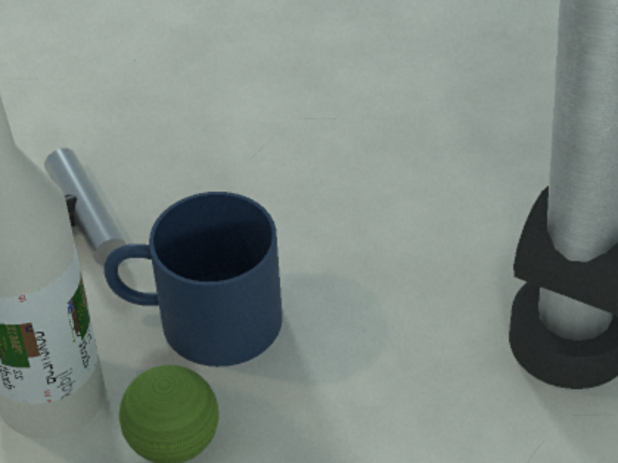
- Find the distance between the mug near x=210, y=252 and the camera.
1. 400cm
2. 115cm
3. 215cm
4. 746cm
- 2
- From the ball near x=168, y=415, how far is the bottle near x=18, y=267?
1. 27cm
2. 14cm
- 2
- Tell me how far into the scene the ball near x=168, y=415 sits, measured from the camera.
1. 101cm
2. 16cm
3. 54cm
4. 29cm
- 1
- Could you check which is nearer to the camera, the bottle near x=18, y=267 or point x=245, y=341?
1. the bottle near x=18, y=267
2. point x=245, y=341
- 1
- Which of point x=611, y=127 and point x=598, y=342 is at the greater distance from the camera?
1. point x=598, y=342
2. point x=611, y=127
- 1
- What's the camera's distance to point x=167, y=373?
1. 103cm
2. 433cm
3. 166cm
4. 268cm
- 1
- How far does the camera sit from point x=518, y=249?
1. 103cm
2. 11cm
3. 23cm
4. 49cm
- 1
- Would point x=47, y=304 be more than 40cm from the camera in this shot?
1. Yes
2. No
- 1
